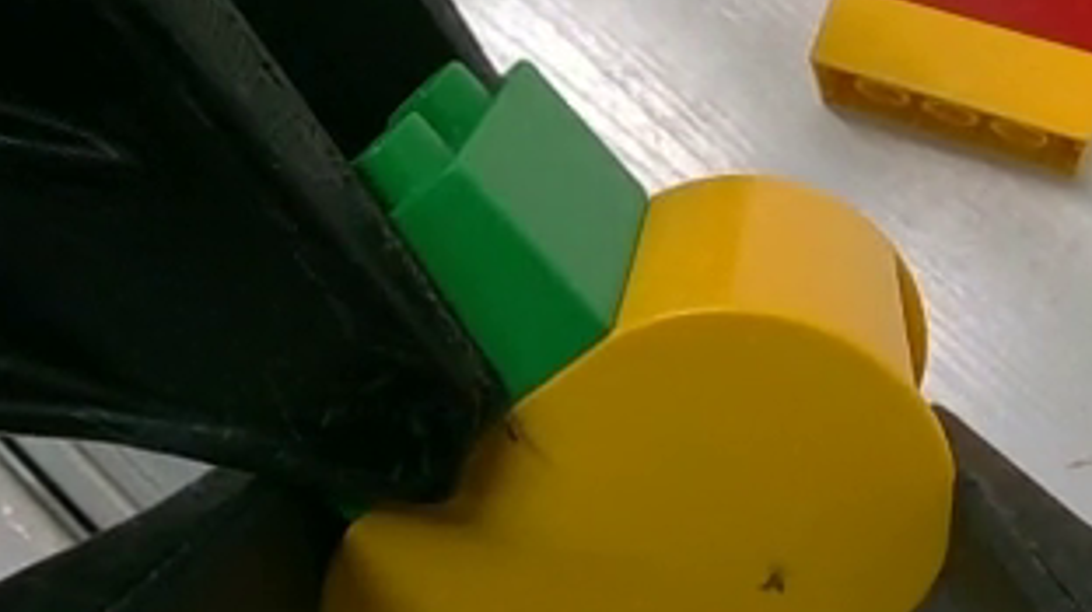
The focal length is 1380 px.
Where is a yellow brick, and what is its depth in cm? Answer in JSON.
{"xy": [957, 78], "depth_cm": 29.6}
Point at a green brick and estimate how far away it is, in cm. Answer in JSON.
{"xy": [516, 204], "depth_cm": 11.4}
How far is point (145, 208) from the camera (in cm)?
10.1
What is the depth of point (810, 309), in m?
0.12
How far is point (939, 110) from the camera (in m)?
0.31
